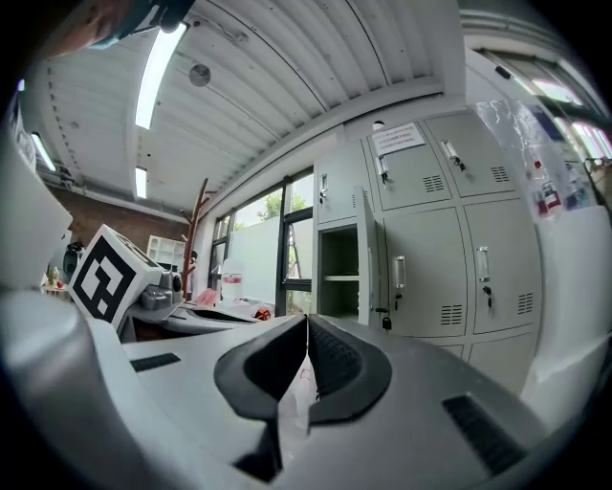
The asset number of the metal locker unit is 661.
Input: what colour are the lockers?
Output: The lockers are grey.
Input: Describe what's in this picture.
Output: A fisheye view from a gripper shows its dark fingertips in front, a bank of metal lockers with one compartment open, a black and white marker cube on the left, and windows under a corrugated ceiling with strip lights.
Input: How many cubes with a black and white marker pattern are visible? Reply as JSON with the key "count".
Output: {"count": 1}
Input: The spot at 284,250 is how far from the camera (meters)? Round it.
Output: That's 1.8 m.
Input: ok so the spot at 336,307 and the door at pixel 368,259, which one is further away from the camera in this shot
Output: That would be the spot at 336,307.
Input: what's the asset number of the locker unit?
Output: It's 661.
